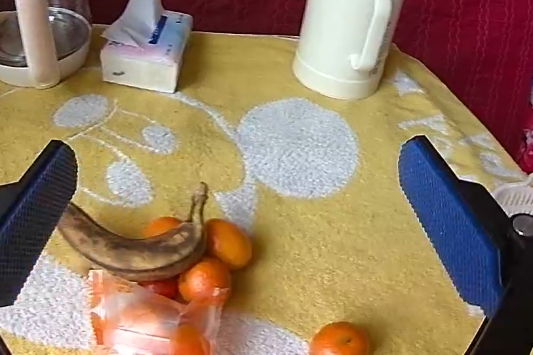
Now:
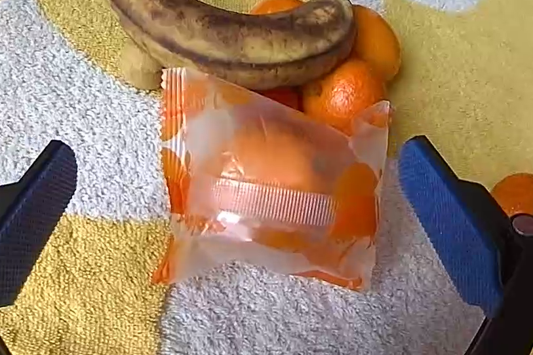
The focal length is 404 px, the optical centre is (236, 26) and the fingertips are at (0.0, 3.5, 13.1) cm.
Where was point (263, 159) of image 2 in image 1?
[138, 321]
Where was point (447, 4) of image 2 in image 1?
[316, 190]
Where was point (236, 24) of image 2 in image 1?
[124, 248]
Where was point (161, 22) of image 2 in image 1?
[85, 246]
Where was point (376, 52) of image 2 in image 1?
[227, 251]
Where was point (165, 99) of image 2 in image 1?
[92, 286]
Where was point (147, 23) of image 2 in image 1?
[78, 246]
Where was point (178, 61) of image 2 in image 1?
[97, 266]
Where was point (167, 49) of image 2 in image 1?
[90, 260]
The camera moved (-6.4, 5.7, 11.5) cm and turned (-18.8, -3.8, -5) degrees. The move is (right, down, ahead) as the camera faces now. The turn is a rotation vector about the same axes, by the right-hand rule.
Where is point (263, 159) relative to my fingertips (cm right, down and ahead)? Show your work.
In image 1: (138, 321)
Lens distortion: too large to triangulate
Depth ~ 11.7 cm
Right of the camera = (x - centre x) * depth / focal length = (263 - 236) * 11.7 / 404 = 0.8 cm
Down from the camera = (y - centre y) * depth / focal length = (159 - 26) * 11.7 / 404 = 3.9 cm
From the fingertips = (right, down, depth) - fingertips = (0.8, 3.9, 11.7) - (0.0, 3.5, 13.1) = (0.8, 0.4, -1.4) cm
Between the fingers? yes
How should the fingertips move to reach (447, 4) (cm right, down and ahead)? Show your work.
In image 1: (316, 190)
Lens distortion: too large to triangulate
Depth ~ 26.8 cm
Right of the camera ~ 15.5 cm
Down from the camera ~ -1.7 cm
From the fingertips = (right, down, depth) - fingertips = (15.5, -1.7, 26.8) - (0.0, 3.5, 13.1) = (15.5, -5.2, 13.7) cm
Between the fingers? no
